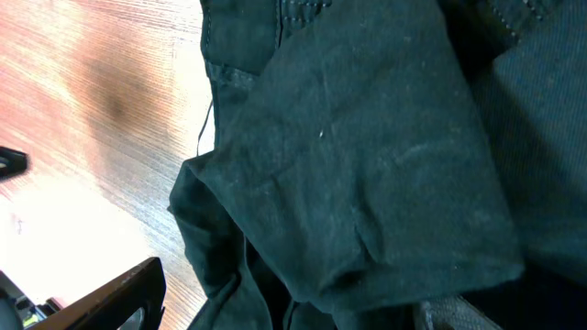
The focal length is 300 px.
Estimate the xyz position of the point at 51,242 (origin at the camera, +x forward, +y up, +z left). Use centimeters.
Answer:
(41.4, -11.0, 33.6)

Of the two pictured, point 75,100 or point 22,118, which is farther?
point 22,118

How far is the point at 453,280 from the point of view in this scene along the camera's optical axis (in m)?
0.074

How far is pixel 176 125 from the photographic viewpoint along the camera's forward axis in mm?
241

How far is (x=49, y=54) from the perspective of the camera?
0.301 m

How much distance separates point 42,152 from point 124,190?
154 mm

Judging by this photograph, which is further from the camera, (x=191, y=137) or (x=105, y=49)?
(x=105, y=49)

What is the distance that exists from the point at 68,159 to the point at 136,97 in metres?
0.153

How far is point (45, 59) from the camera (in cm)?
30.7

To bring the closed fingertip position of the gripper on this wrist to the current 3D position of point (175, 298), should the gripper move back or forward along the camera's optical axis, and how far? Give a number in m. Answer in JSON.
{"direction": "forward", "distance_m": 0.210}

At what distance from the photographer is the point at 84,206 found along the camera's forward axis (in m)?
0.346

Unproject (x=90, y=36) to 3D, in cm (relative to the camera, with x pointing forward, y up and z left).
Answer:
(26.5, 11.5, 18.0)

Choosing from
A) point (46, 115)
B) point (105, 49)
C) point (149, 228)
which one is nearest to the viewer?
point (105, 49)

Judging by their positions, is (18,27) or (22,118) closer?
(18,27)

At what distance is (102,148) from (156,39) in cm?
13.9

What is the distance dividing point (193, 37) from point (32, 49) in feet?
0.757

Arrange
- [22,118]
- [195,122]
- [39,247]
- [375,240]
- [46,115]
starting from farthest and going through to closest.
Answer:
[39,247]
[22,118]
[46,115]
[195,122]
[375,240]

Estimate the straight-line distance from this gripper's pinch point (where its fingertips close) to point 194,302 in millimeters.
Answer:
240

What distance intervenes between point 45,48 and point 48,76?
29 mm

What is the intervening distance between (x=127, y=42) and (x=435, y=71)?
0.251m

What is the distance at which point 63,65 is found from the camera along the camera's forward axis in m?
0.294

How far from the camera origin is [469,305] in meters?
0.064

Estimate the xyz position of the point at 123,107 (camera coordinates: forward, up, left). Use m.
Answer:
(0.268, 0.051, 0.151)

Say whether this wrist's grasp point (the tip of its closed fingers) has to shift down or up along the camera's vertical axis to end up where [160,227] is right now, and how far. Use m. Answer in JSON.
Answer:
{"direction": "down", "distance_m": 0.026}

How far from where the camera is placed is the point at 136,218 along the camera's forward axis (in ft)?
0.990

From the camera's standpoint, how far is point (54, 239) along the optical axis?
40.8cm

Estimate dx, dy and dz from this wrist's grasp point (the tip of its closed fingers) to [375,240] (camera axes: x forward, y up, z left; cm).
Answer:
(-1.3, 1.4, -2.4)
